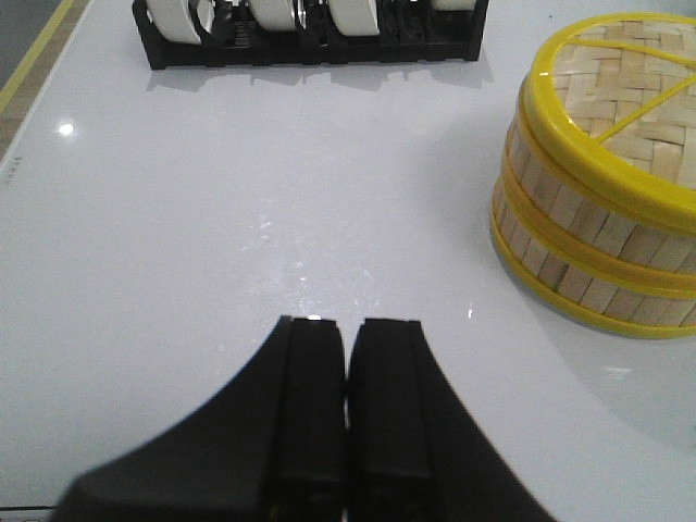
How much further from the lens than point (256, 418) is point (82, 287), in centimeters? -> 36.7cm
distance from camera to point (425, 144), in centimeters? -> 55.7cm
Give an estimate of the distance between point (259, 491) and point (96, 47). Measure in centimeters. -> 75.0cm
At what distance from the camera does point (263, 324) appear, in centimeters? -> 41.7cm
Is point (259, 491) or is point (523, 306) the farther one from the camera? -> point (523, 306)
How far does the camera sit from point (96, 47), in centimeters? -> 68.9cm
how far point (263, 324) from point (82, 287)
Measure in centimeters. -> 16.0cm
